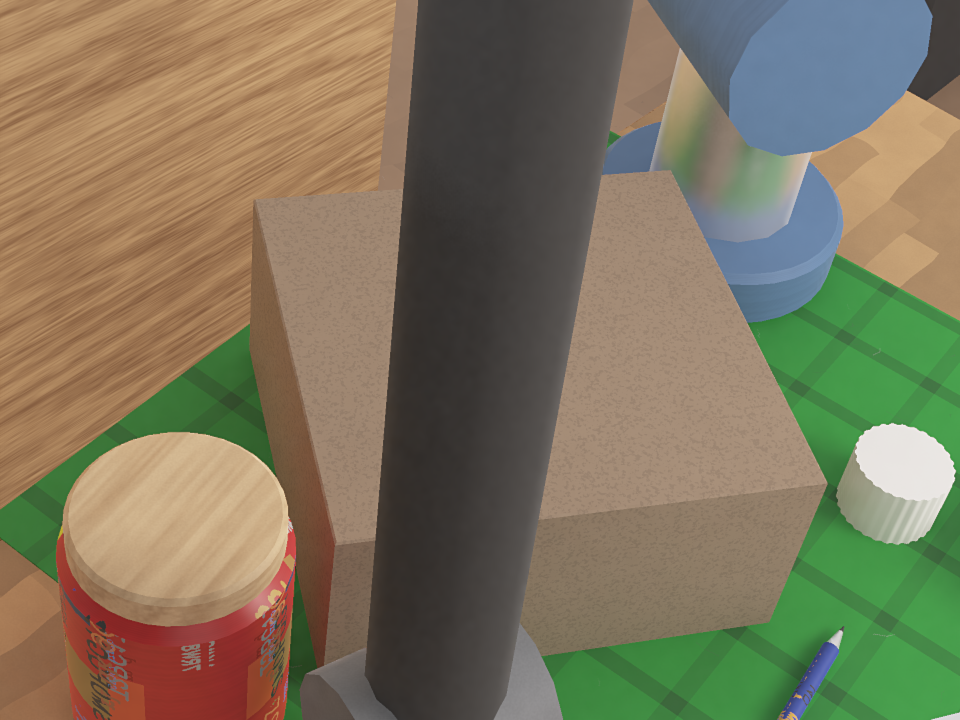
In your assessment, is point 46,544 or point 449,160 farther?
point 46,544

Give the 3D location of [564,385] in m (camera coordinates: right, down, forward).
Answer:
(0.034, 0.010, 0.664)

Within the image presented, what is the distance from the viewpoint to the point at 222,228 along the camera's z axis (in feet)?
4.263

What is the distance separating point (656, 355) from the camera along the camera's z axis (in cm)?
68.3

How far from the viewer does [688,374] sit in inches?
26.66

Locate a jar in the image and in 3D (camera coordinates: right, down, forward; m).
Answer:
(177, 583), at (-0.100, 0.074, 0.543)

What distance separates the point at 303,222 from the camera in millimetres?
714

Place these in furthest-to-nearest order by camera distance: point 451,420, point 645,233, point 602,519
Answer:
point 645,233 → point 602,519 → point 451,420

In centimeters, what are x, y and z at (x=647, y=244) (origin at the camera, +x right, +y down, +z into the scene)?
(7.5, -5.2, 73.2)

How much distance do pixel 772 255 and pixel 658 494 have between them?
9.51 inches

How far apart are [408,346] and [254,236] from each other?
337 millimetres

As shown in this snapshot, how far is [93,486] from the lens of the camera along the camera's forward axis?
0.567m

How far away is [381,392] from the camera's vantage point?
2.131 ft

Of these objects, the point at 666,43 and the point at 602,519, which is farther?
the point at 666,43

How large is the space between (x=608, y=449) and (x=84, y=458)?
0.244 meters

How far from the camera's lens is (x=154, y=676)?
56.2cm

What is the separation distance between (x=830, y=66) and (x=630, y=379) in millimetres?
186

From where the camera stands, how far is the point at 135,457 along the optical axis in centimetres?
57.8
